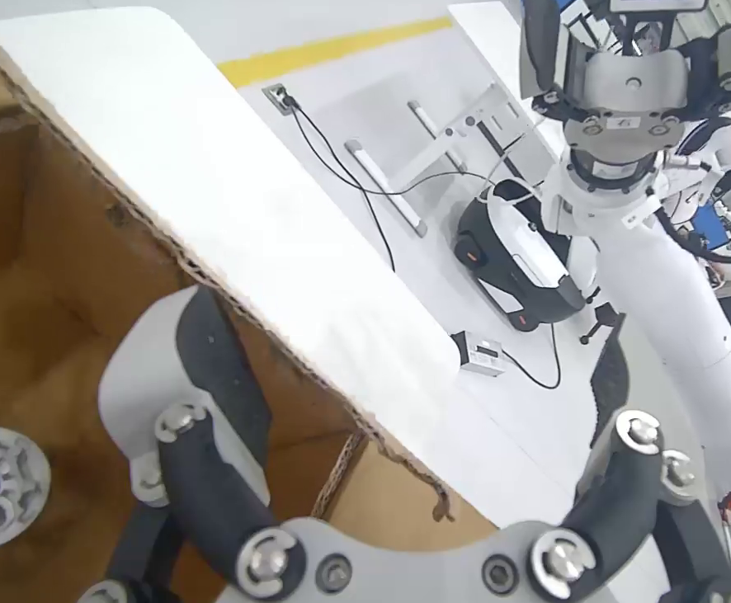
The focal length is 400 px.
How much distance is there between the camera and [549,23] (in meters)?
0.19

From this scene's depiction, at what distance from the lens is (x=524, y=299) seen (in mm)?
1730

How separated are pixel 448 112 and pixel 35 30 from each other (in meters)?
2.47

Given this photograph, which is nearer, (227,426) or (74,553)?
(227,426)

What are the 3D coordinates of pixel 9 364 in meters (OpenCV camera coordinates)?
(-0.231, 0.041, 0.274)

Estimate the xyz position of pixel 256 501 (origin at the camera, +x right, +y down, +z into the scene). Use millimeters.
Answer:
(-20, 36, 73)

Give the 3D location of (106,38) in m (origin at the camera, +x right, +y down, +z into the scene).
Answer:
(-0.266, -0.268, 0.415)

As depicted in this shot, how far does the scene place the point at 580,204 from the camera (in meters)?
0.31

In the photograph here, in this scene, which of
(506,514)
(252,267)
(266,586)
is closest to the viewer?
(266,586)

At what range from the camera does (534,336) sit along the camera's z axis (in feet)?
6.51

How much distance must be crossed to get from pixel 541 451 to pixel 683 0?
5.721 feet

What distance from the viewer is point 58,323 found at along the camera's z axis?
0.979ft

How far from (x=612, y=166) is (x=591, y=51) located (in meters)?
0.08

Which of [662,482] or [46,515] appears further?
[46,515]

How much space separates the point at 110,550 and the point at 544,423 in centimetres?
180.0

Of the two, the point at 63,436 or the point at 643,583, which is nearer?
the point at 63,436

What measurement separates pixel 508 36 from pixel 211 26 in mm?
1084

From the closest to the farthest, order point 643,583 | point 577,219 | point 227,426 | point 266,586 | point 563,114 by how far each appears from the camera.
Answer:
point 266,586 → point 227,426 → point 563,114 → point 577,219 → point 643,583

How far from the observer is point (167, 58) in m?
0.45

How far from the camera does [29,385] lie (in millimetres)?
276

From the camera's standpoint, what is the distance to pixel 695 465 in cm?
7.1

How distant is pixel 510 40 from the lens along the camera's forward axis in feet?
4.44

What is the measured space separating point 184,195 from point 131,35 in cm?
19.9
